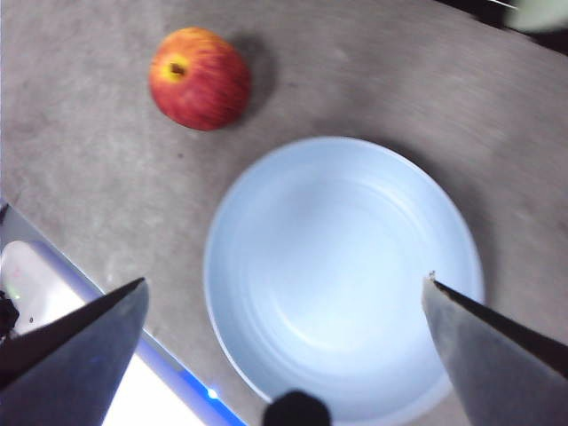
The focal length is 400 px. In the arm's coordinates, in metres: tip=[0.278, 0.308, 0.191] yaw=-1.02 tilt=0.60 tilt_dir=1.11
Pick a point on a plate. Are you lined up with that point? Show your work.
Plate: at (345, 278)
Where the gripper would land, going straight down: (369, 277)
Error right in the image: about -0.019 m
Error up in the image: about -0.002 m
Image right, in the arm's axes = (cos(yaw), sin(yaw)) = (cos(-1.02), sin(-1.02)) = (0.523, -0.852)
Image up, in the arm's axes = (-sin(yaw), cos(yaw)) = (0.852, 0.523)
Move = error right * image right + error up * image up = -0.019 * (0.523, -0.852) + (-0.002) * (0.852, 0.523) = (-0.012, 0.015) m
Target = tip + move = (0.278, 0.308) + (-0.012, 0.015) = (0.266, 0.323) m
Distance to move = sqrt((-0.012)^2 + 0.015^2) = 0.019 m
Lined up (within 0.02 m)? 0.019 < 0.02, so yes
